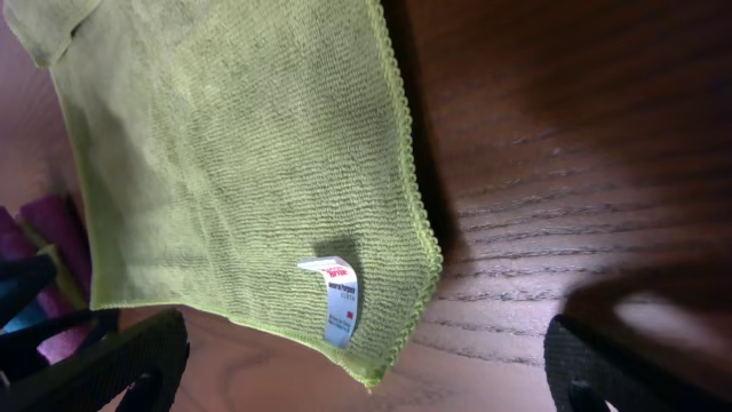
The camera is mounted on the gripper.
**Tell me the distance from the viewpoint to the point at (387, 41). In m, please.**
Its depth is about 0.104 m.

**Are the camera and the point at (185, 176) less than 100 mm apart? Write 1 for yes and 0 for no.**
0

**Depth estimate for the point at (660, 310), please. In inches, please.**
Maybe 3.2 in.

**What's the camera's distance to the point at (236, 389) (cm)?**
Estimated at 24.3 cm.

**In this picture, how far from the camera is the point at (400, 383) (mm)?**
142 mm, roughly.

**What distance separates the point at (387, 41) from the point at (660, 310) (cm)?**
My estimate is 9.4 cm.

